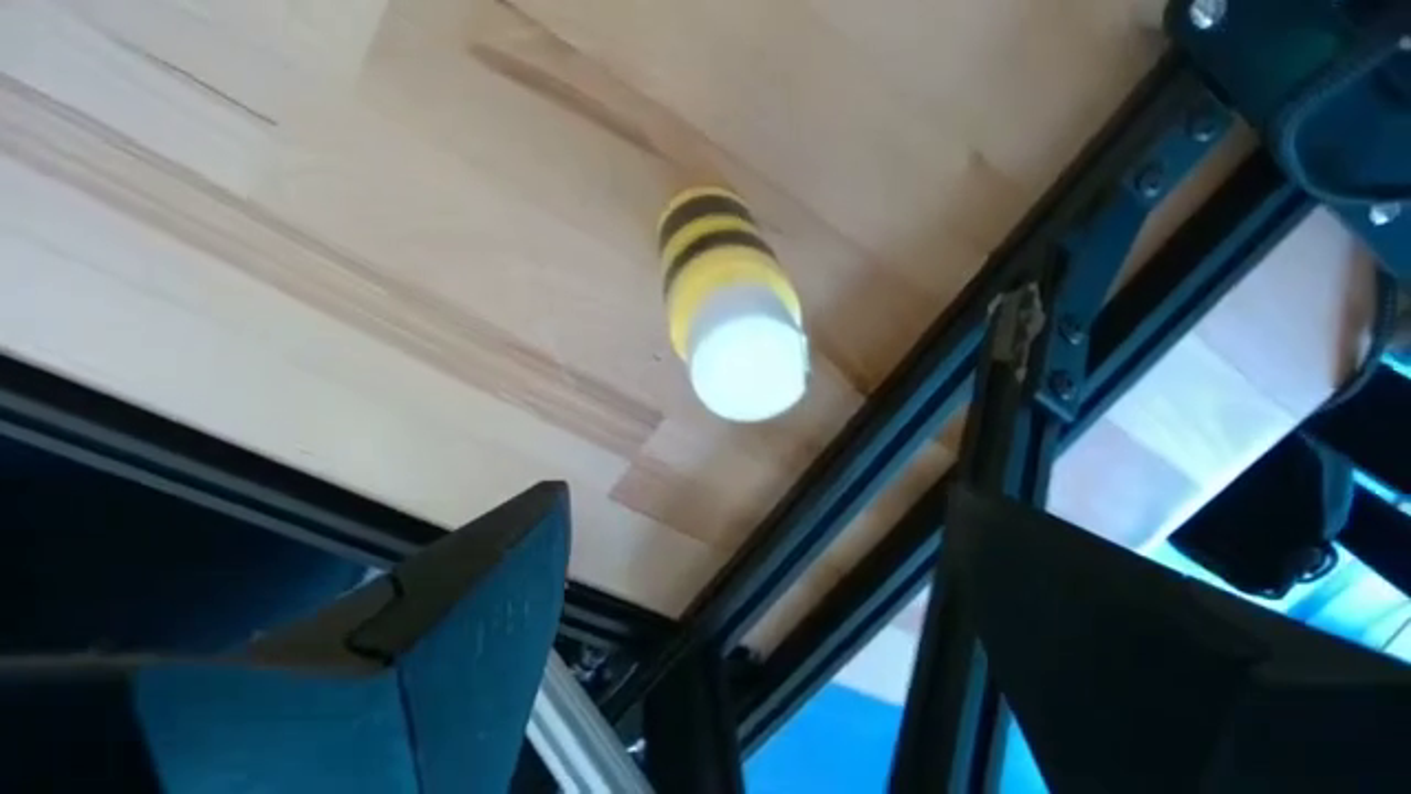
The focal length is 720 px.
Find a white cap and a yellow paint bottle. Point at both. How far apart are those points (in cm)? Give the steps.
White cap: pixel (746, 342), depth ≈ 15.4 cm
Yellow paint bottle: pixel (733, 298), depth ≈ 16.1 cm
Offset in the image plane ≈ 1.1 cm
Depth offset = 16.1 − 15.4 = 0.7 cm
Straight-line distance = √(offset in the image plane² + depth offset²) = √(1.1² + 0.7²) = 1.3 cm
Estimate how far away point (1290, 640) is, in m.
0.063
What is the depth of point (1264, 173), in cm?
23.9
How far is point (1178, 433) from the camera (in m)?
0.310
